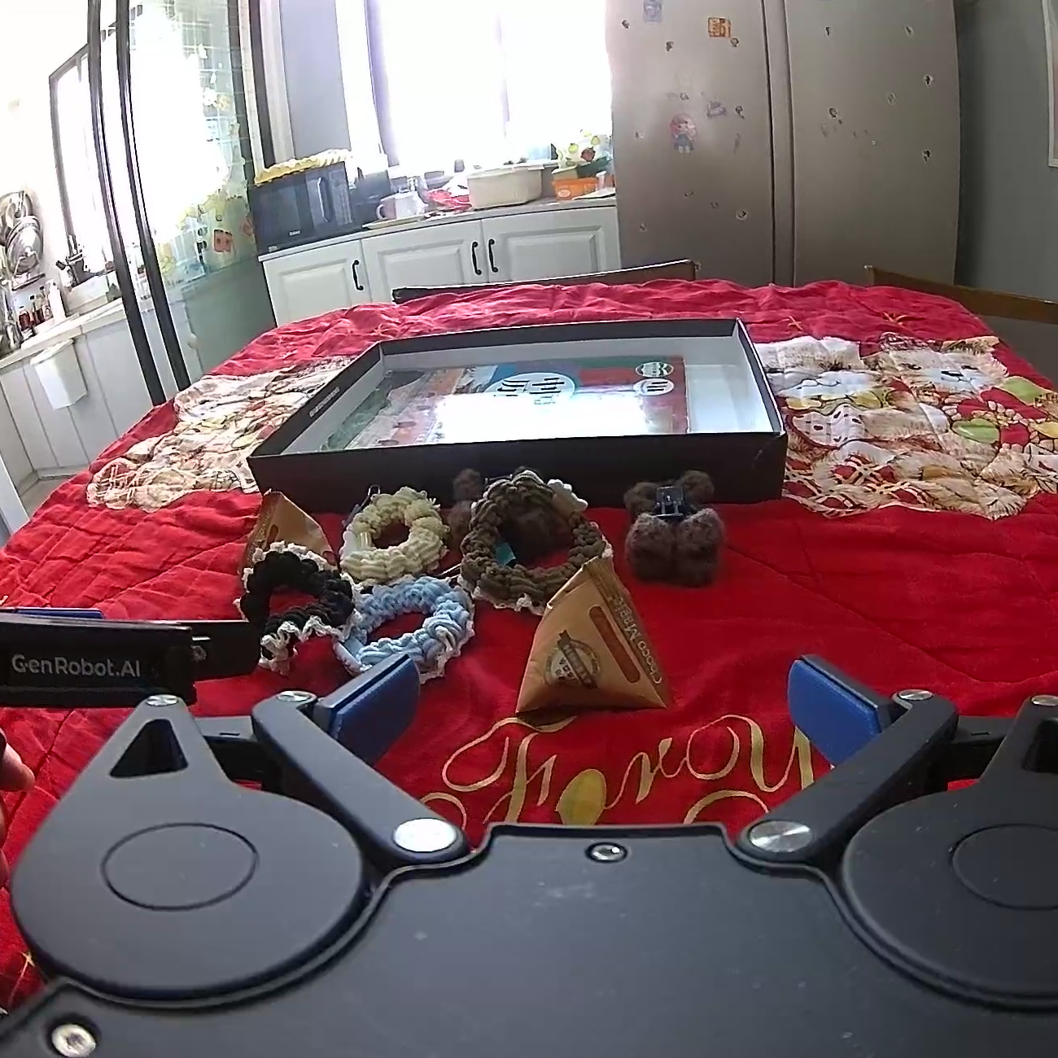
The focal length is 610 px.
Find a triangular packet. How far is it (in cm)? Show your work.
Pixel: (594, 652)
Edges: (587, 563), (593, 708)
Span in pixels = √((593 − 587)² + (708 − 563)²) = 145 px
Physical span ≈ 5.2 cm
Depth = focal length × physical span ÷ span in pixels = 610 × 5.2 ÷ 145 = 21.9 cm
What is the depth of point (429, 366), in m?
0.515
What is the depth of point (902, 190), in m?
1.263
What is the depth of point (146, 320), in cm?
151.0
